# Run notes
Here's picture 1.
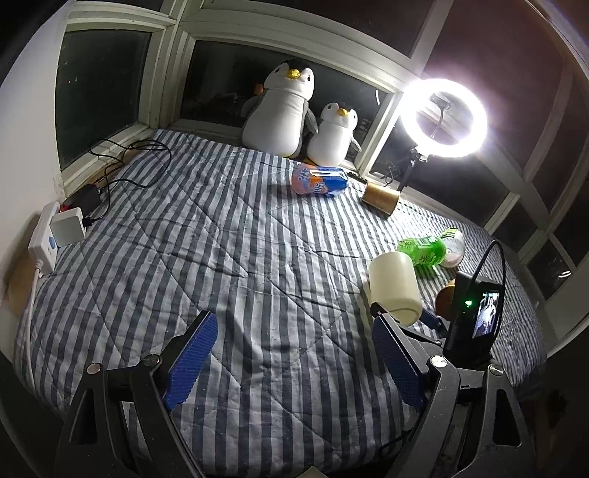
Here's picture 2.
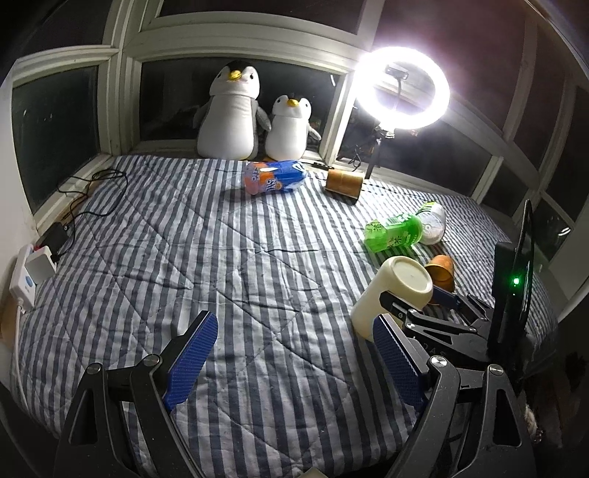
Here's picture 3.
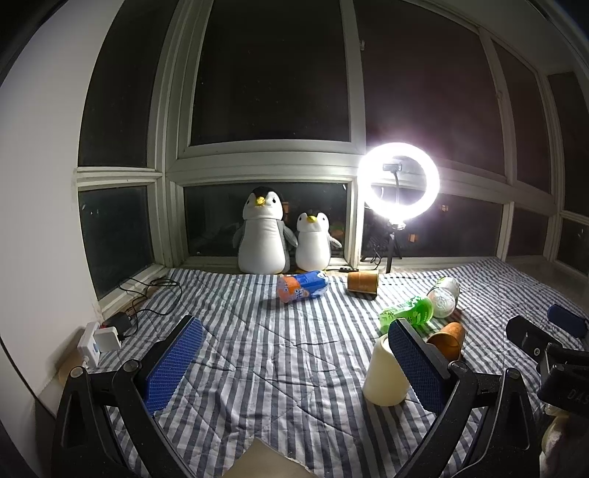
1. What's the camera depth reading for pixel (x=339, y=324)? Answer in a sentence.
Seen from the camera, pixel (x=339, y=324) lies at a depth of 486 millimetres.
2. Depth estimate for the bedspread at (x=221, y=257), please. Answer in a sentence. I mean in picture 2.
The camera is separated from the bedspread at (x=221, y=257) by 319 millimetres.
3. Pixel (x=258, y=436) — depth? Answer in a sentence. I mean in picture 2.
The estimated depth of pixel (x=258, y=436) from the camera is 164 millimetres.
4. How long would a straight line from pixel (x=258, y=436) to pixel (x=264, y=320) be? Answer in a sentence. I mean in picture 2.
Pixel (x=264, y=320) lies at a distance from pixel (x=258, y=436) of about 138 millimetres.
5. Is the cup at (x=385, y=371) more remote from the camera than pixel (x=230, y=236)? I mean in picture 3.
Nope
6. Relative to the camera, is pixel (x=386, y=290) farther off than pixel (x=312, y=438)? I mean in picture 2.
Yep
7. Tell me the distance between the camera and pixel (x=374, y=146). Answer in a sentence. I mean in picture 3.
By my estimate, pixel (x=374, y=146) is 754 millimetres from the camera.
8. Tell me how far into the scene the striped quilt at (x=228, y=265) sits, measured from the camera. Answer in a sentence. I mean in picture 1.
The depth of the striped quilt at (x=228, y=265) is 294 millimetres.
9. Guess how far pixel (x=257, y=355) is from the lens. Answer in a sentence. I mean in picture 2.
Looking through the camera, pixel (x=257, y=355) is about 229 millimetres away.
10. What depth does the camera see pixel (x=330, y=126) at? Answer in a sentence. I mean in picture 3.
The depth at pixel (x=330, y=126) is 727 millimetres.
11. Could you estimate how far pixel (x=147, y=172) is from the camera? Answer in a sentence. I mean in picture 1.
Pixel (x=147, y=172) is at a depth of 372 millimetres.
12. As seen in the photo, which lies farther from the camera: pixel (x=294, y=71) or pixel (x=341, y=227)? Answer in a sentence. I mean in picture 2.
Of pixel (x=294, y=71) and pixel (x=341, y=227), the one farther from the camera is pixel (x=294, y=71).
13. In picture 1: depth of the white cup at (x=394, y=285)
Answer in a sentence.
From where the picture was taken, the white cup at (x=394, y=285) is about 280 millimetres away.
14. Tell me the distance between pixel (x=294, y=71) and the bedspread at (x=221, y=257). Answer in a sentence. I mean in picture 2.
The 3D distance between pixel (x=294, y=71) and the bedspread at (x=221, y=257) comes to 608 millimetres.
